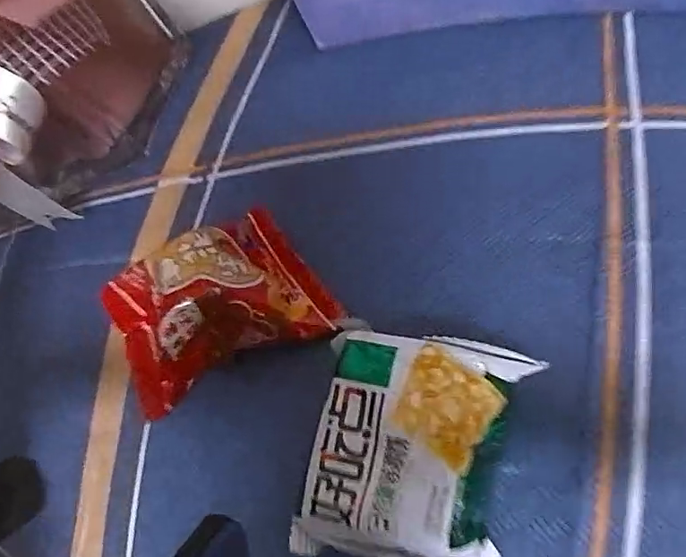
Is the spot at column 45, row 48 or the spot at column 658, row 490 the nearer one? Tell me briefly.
The spot at column 658, row 490 is in front.

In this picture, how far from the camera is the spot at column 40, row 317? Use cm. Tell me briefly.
That's 31.9 centimetres.

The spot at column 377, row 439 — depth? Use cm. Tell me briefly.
I'd estimate 15.0 centimetres.

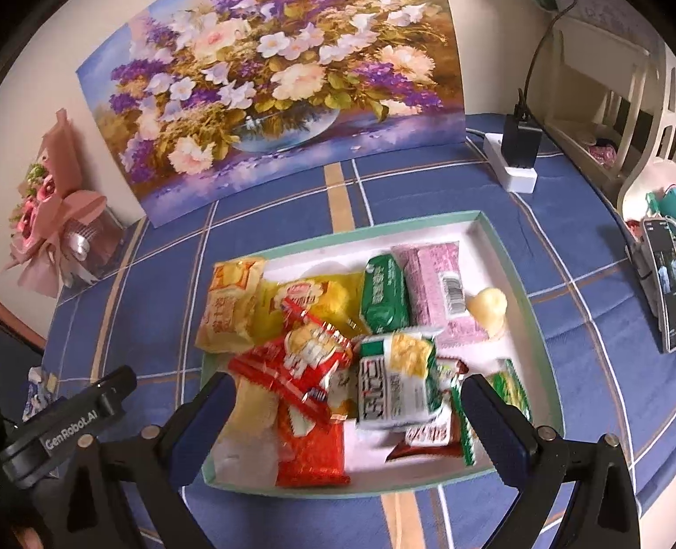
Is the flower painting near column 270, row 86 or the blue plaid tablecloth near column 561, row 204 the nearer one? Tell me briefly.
The blue plaid tablecloth is in front.

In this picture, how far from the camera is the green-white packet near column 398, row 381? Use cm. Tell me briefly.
That's 16.0 centimetres.

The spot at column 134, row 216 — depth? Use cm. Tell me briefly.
I'd estimate 49.6 centimetres.

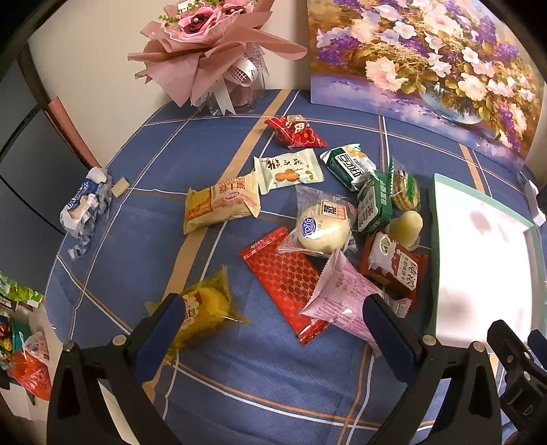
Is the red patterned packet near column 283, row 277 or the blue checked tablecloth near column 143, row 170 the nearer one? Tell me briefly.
The red patterned packet is in front.

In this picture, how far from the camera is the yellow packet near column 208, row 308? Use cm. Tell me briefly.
That's 17.9 centimetres.

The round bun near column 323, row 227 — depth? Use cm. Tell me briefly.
I'd estimate 18.7 centimetres.

